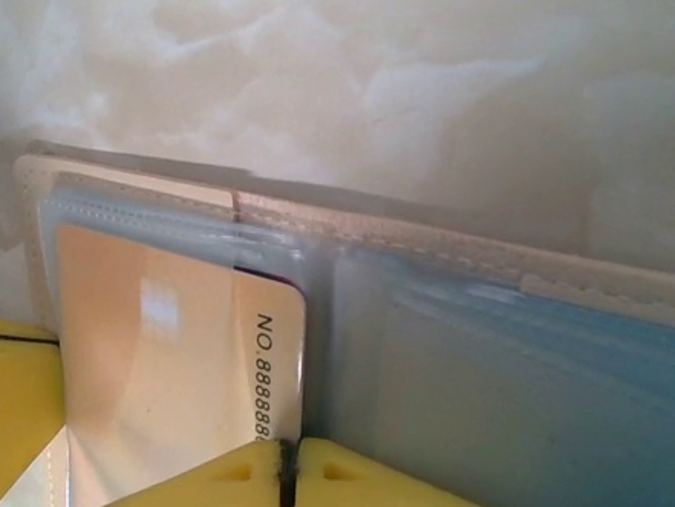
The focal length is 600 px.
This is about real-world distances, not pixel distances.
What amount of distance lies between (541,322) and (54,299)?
3.89 inches

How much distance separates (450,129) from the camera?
75 mm

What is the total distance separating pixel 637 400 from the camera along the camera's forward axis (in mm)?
69

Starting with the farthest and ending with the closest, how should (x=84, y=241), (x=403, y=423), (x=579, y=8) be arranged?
(x=84, y=241), (x=403, y=423), (x=579, y=8)

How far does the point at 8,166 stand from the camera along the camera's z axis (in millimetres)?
124

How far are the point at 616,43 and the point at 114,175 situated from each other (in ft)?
0.268

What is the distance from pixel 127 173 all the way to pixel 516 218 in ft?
0.220

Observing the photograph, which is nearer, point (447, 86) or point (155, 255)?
point (447, 86)

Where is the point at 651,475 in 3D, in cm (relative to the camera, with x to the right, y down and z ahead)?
(3.5, 2.5, 7.1)

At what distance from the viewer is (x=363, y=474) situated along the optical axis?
7.9cm

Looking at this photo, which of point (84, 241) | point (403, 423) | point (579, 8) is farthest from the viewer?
point (84, 241)

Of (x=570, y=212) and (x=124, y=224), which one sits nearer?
(x=570, y=212)

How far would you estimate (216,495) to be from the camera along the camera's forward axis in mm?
72

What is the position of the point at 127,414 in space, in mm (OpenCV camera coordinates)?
(-40, 30, 111)

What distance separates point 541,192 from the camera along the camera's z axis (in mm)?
71

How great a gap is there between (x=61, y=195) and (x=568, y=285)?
0.093 m

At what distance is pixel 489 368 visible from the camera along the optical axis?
7.7 cm

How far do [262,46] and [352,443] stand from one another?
60 mm

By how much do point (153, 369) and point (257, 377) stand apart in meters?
0.024

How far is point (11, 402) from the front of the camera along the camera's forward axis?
11.0 cm

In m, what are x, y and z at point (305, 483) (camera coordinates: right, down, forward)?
(-0.004, 0.029, 0.075)

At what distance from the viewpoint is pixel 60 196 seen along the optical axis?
114mm
